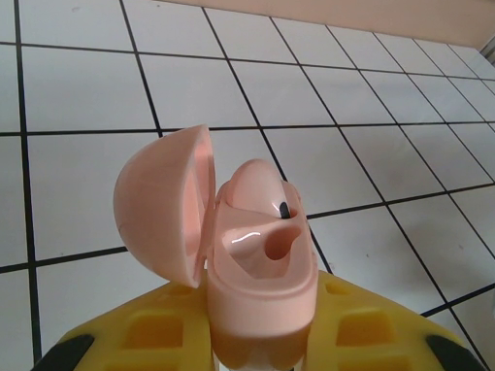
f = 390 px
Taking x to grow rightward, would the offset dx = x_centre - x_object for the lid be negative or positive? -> positive
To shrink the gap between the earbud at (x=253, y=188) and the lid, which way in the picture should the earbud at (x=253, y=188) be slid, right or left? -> left
